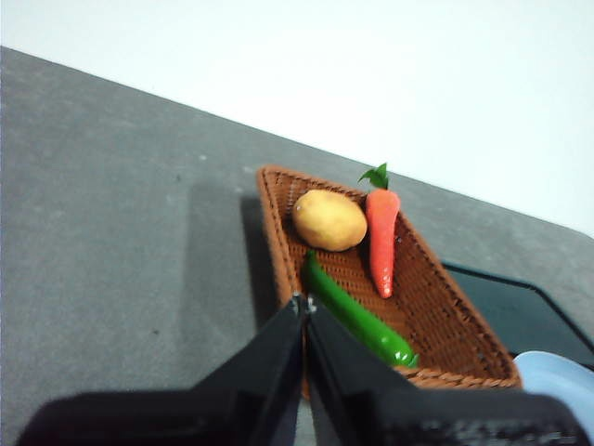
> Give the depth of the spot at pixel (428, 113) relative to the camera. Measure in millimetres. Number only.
811
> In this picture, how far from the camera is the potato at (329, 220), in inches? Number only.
17.0
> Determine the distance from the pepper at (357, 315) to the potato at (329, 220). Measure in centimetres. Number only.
11.8
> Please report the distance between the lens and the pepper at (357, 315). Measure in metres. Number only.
0.344
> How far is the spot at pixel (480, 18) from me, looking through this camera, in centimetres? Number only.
72.8
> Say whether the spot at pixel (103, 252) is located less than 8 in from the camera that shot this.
No.
